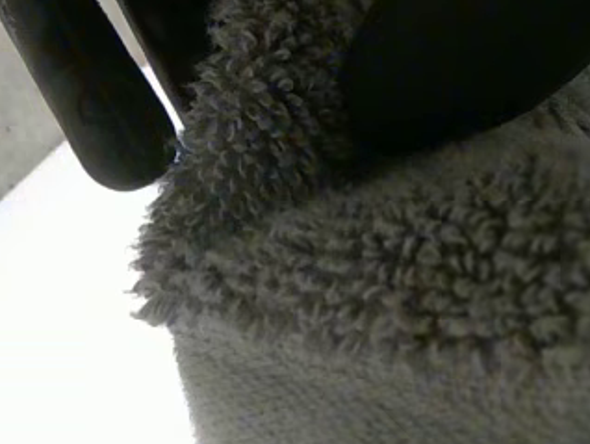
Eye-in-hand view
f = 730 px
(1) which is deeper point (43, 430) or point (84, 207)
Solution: point (84, 207)
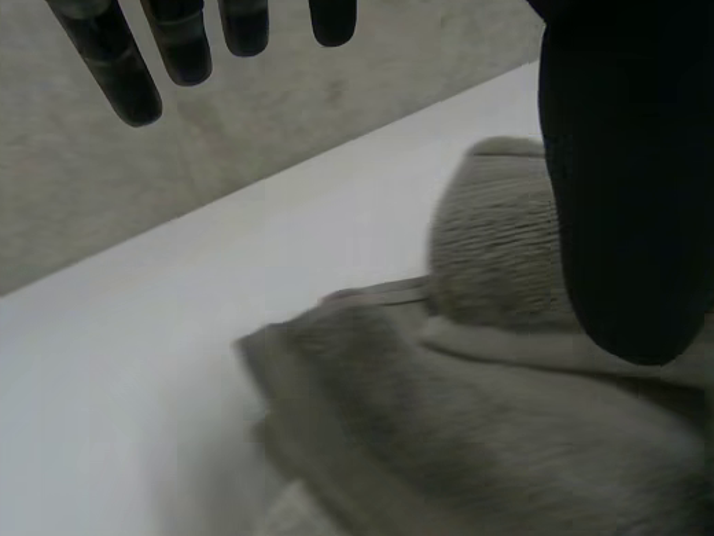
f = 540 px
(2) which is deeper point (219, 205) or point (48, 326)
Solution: point (219, 205)
